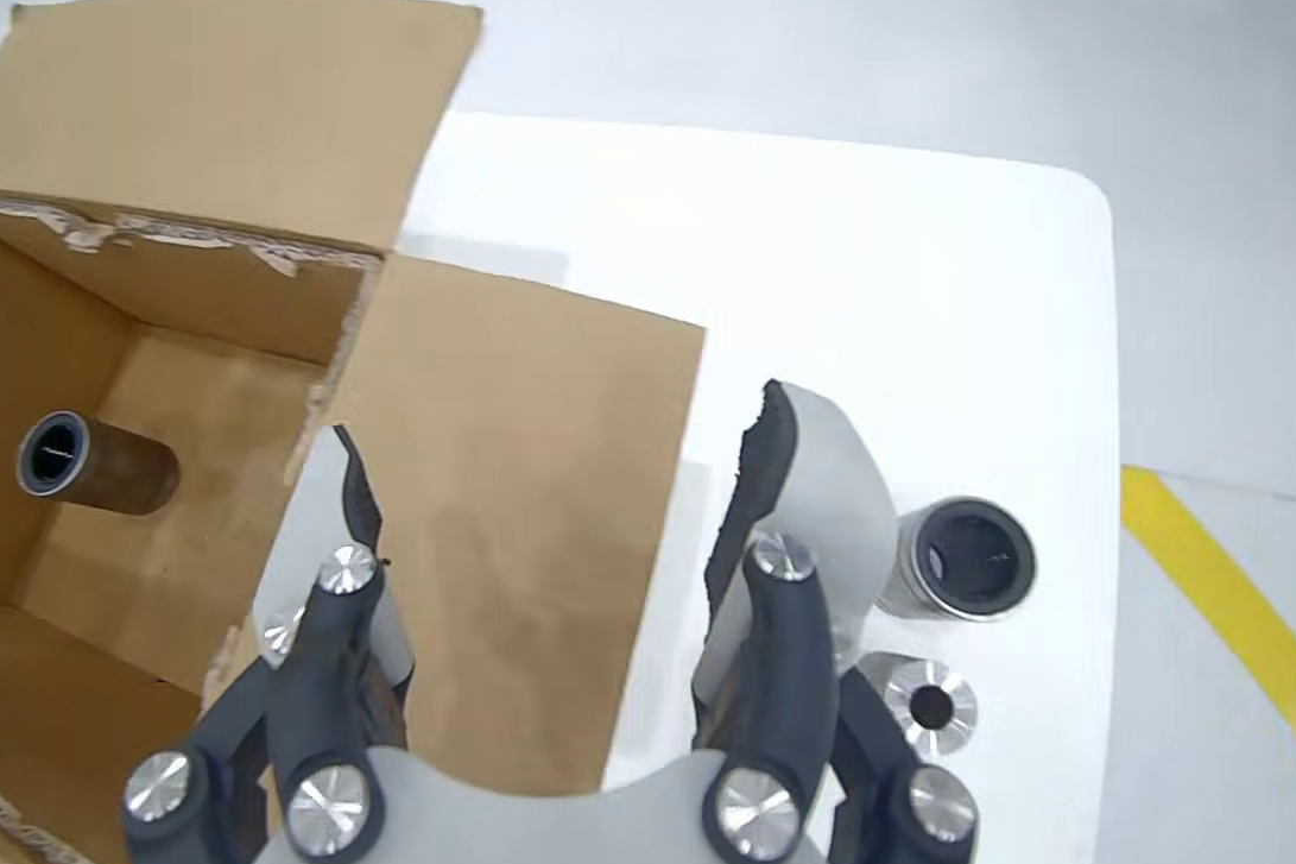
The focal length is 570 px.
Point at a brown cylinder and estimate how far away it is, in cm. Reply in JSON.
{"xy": [108, 464], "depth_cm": 32.0}
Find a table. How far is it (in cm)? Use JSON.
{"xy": [897, 294], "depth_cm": 34.0}
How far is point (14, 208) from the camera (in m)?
0.263
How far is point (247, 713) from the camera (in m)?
0.080
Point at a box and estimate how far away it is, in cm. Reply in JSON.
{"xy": [185, 113], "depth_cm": 24.2}
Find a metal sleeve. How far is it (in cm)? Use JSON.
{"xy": [961, 561], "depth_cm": 26.5}
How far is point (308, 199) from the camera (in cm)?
21.7
